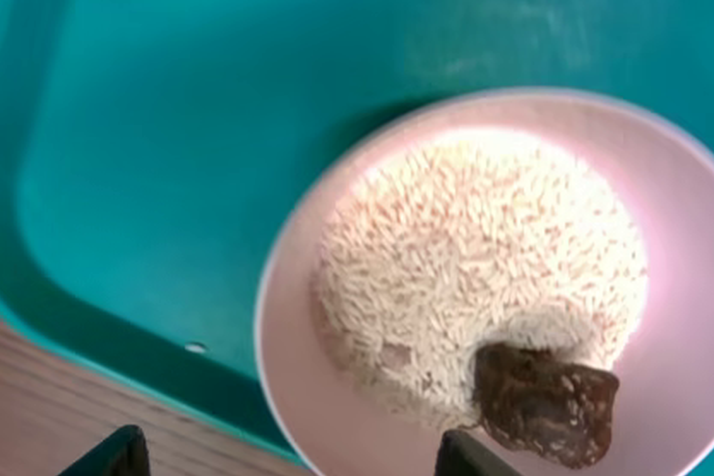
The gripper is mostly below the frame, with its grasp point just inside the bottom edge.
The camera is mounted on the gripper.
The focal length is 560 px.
**Question:** left or right for the pale round bowl at [689, 368]
[A] right
[B] left
**Answer:** A

**Question:** how far ahead along the gripper direction is the pale round bowl at [689, 368]
[A] 5.9 centimetres
[B] 13.0 centimetres
**Answer:** A

